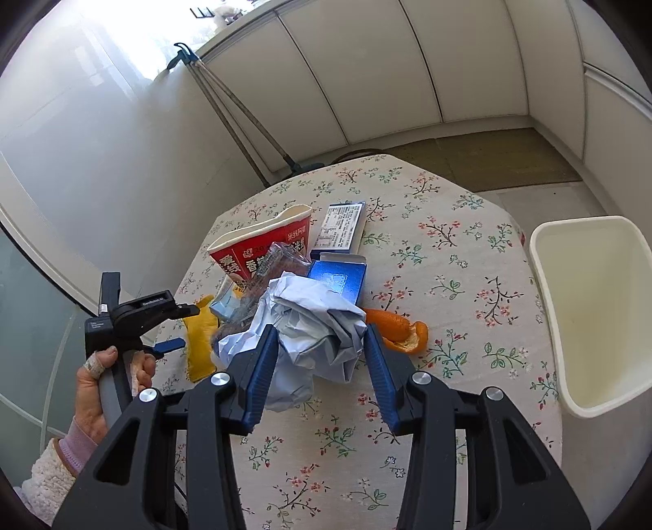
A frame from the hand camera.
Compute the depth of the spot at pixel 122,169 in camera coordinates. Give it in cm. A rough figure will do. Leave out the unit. 49
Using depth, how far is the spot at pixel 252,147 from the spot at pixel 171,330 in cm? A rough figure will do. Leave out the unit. 89
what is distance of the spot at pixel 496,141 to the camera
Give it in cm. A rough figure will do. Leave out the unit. 69
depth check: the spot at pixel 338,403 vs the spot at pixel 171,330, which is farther spot at pixel 171,330
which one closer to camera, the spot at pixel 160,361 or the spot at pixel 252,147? spot at pixel 160,361
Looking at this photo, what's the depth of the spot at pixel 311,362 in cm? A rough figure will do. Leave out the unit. 11
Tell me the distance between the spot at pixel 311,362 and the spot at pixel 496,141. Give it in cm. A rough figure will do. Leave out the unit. 104
